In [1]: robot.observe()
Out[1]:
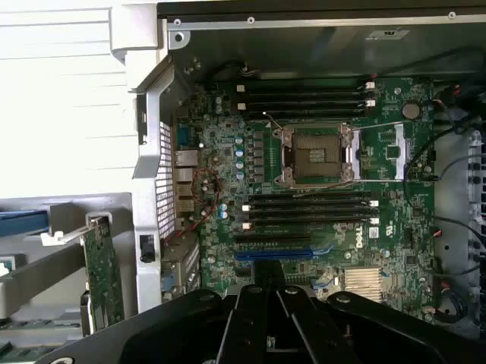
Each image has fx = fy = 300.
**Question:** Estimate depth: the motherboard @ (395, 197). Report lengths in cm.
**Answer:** Looking through the camera, the motherboard @ (395, 197) is about 36.2 centimeters away.

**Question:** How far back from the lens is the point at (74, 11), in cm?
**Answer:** The image puts the point at (74, 11) at a depth of 36.4 centimeters.

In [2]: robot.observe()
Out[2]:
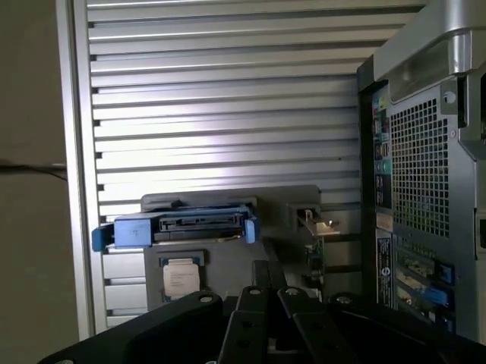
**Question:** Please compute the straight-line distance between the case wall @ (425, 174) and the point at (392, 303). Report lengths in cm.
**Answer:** Measured point to point, the case wall @ (425, 174) and the point at (392, 303) are 18.0 centimeters apart.

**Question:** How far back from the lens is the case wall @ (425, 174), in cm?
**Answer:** Measured from the camera, the case wall @ (425, 174) is 24.9 centimeters away.

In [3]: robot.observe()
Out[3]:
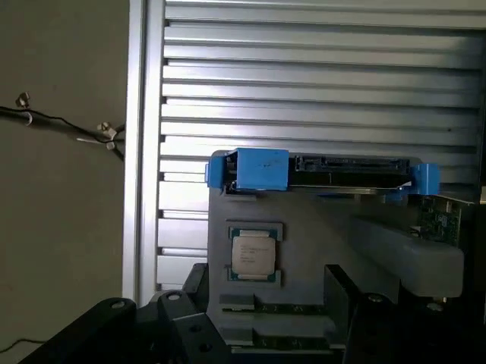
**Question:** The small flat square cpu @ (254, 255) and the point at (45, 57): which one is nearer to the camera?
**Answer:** Checking the small flat square cpu @ (254, 255) against the point at (45, 57), the one with less depth is the small flat square cpu @ (254, 255).

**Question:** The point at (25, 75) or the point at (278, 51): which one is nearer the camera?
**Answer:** The point at (25, 75) and the point at (278, 51) differ in depth, and the closer of them is the point at (278, 51).

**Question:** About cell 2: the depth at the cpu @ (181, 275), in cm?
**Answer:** The estimated depth of the cpu @ (181, 275) from the camera is 34.8 centimeters.

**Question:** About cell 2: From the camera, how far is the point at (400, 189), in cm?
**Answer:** The z-distance from the camera to the point at (400, 189) is 29.3 centimeters.

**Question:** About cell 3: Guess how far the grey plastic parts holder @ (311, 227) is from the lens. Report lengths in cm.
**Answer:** The distance from the camera to the grey plastic parts holder @ (311, 227) comes out to 30.3 centimeters.

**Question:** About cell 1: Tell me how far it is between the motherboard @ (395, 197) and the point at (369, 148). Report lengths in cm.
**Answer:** The actual distance between the motherboard @ (395, 197) and the point at (369, 148) is close to 6.7 centimeters.

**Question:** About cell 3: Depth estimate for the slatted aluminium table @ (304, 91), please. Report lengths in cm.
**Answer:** Seen from the camera, the slatted aluminium table @ (304, 91) lies at a depth of 30.6 centimeters.

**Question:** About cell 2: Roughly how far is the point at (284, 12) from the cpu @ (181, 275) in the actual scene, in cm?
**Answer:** The 3D distance between the point at (284, 12) and the cpu @ (181, 275) comes to 33.8 centimeters.

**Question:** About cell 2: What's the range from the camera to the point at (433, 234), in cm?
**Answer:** Judging by eye, the point at (433, 234) is 24.2 centimeters from the camera.

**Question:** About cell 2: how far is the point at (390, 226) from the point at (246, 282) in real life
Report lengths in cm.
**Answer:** distance from the point at (246, 282) to the point at (390, 226) is roughly 17.6 centimeters

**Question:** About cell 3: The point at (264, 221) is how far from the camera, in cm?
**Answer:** The distance from the camera to the point at (264, 221) is 30.3 centimeters.

